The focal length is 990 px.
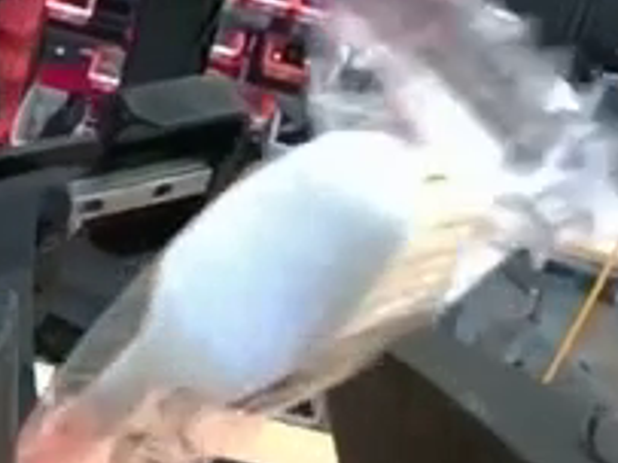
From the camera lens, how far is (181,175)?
0.26 m

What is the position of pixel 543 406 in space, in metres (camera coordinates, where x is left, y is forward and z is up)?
(-0.017, 0.082, -0.013)

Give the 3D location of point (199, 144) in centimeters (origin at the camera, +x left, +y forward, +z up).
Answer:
(2.9, 25.5, 2.3)

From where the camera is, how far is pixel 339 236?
0.08 meters

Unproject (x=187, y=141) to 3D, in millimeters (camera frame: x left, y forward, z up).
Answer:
(31, 250, 23)

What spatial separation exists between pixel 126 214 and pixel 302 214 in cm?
18.4

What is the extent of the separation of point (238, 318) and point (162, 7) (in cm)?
48.0

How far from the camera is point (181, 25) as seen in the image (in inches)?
21.39

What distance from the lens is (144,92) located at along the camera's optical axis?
24.5cm

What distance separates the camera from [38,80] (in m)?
2.28

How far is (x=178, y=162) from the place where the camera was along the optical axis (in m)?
0.26

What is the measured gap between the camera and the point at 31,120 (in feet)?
7.39

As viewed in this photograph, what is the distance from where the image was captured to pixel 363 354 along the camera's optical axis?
9.0cm

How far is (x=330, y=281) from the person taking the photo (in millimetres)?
83
